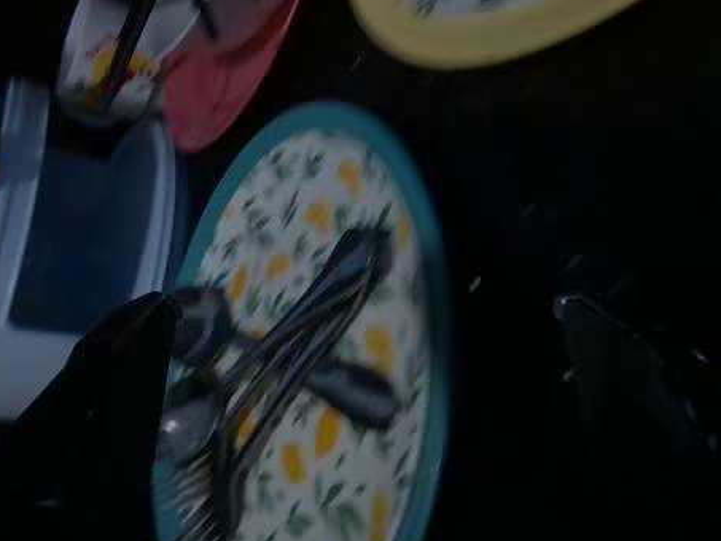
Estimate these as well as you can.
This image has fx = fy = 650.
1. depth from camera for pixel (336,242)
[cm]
21.7 centimeters
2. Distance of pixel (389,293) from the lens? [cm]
19.3 centimeters
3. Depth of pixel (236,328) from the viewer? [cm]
26.8 centimeters
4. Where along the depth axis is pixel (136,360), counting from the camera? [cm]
8.4 centimeters
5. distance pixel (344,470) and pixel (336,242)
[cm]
7.1 centimeters
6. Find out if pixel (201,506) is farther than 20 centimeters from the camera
yes
